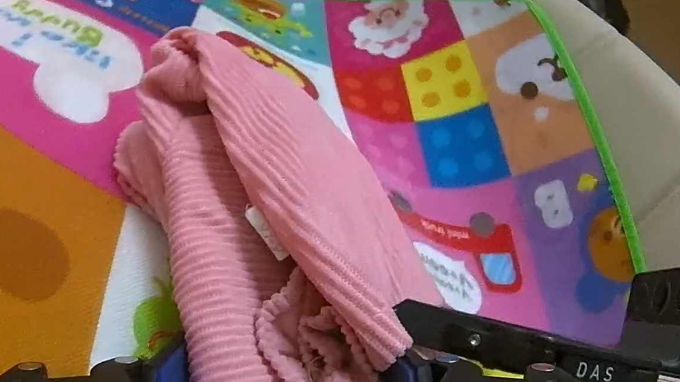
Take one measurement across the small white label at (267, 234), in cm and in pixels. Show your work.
Actual size ≈ 2.1 cm
Edge pixels: (247, 207), (285, 258)
Apparent size = √((285 − 247)² + (258 − 207)²) = 64 px
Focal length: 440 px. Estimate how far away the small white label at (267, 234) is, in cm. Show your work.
Distance from the camera = focal length × actual size ÷ apparent size = 440 × 2.1 ÷ 64 = 14.4 cm
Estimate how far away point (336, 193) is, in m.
0.158
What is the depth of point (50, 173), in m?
0.165
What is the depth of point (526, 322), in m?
0.368
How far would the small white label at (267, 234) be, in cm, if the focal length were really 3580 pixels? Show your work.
Distance from the camera = focal length × actual size ÷ apparent size = 3580 × 2.1 ÷ 64 = 117.5 cm
